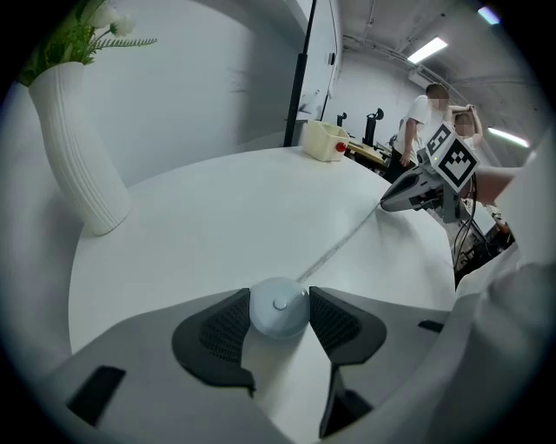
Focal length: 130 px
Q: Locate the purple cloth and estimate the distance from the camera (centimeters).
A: I don't see a purple cloth.
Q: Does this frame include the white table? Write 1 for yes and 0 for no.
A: 1
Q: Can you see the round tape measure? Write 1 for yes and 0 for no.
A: 1
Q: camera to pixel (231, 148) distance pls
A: The camera is 67.9 centimeters from pixel (231, 148).
